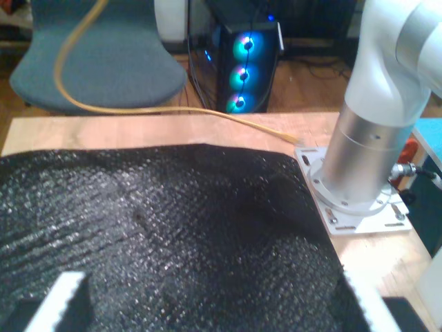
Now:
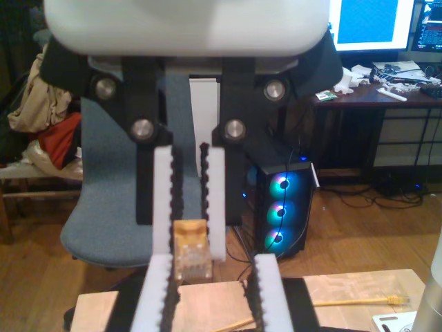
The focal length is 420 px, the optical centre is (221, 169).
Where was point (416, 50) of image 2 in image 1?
out of view
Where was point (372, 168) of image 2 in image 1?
[345, 39]
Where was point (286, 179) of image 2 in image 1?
[250, 40]
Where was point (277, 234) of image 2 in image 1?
[238, 98]
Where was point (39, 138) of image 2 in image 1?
out of view
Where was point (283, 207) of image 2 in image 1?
[246, 71]
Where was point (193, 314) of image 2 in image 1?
[126, 140]
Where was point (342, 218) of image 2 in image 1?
[307, 89]
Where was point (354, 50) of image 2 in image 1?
out of view
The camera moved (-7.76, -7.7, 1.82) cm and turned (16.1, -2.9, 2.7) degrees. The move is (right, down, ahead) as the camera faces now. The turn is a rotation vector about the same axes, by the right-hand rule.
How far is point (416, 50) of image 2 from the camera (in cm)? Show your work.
Match in image 1: out of view, so can't triangulate
Depth ≈ 213.2 cm
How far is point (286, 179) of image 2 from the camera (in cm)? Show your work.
Match in image 1: (250, 40)
Lens distortion: small
Without the rotation = (250, 40) rotated by (-16.1, 2.9, -2.7) degrees = (267, 160)
Disparity in x = 267 - 286 = -19 px
Pixels from centre = 267 - 221 = 46 px
Depth = (focal length × move right - pixels from centre × move ahead) / disparity = (420 × (-7.76) - 46 × 1.82) / (-19) = (-3259.2 - 83.72) / (-19) = -3342.92 / (-19) = 175.9 cm
